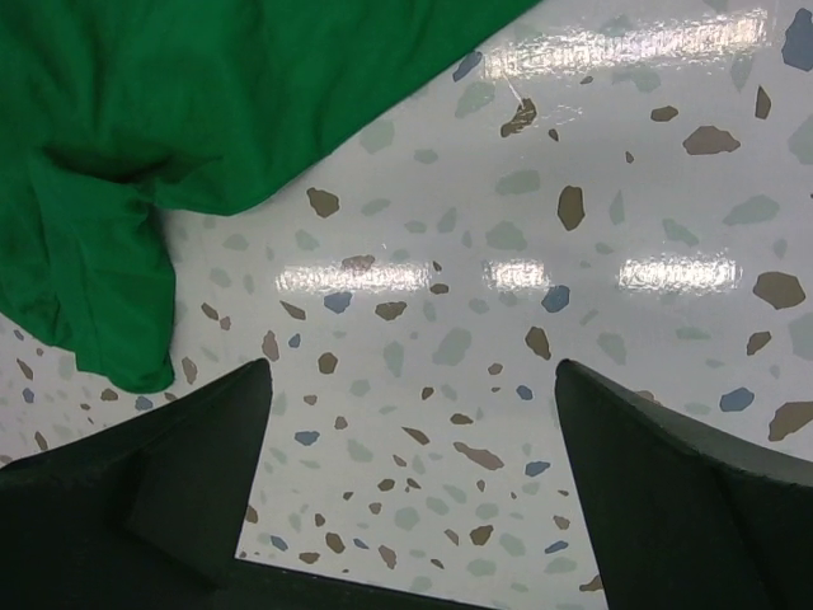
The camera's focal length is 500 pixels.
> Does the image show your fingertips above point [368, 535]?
Yes.
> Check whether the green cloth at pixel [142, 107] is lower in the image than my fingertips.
No.
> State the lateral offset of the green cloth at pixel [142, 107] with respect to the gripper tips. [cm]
Roughly 15.2 cm to the left for the green cloth at pixel [142, 107].
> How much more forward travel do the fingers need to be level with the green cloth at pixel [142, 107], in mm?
About 183 mm along the axis.
